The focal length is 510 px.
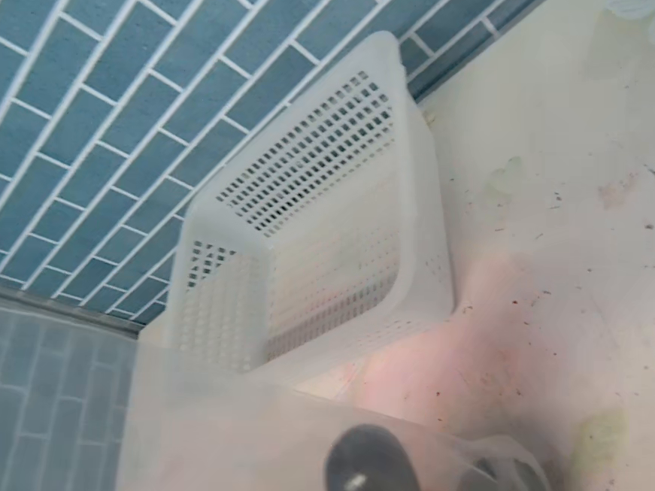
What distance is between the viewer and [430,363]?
423 mm

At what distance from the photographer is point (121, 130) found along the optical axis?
0.644 metres

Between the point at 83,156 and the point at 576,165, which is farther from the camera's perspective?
the point at 83,156

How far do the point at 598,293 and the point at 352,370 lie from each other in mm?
248

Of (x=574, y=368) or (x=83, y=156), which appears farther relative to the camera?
(x=83, y=156)

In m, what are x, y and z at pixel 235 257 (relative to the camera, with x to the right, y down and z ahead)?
(-0.106, 0.018, 0.657)

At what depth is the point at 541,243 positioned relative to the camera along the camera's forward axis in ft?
1.248

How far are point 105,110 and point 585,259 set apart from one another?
527mm

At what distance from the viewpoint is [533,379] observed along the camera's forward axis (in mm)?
344

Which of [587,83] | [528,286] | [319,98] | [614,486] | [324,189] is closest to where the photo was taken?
[614,486]

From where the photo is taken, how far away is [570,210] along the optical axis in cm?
37.1

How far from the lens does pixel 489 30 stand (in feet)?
1.772

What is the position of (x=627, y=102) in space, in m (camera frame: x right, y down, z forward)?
(0.232, -0.103, 0.367)

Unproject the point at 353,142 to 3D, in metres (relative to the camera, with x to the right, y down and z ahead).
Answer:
(0.033, -0.101, 0.561)

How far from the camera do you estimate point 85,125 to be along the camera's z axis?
63.9 centimetres

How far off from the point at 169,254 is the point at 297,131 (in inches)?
14.32

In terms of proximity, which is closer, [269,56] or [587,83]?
[587,83]

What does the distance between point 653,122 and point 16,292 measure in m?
0.920

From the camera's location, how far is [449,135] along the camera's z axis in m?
0.510

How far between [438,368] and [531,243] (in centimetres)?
12.5

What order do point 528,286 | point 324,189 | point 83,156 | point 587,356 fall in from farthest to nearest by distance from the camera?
point 83,156
point 324,189
point 528,286
point 587,356

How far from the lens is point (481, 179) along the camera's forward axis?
0.454 metres

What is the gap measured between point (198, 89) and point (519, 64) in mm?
343
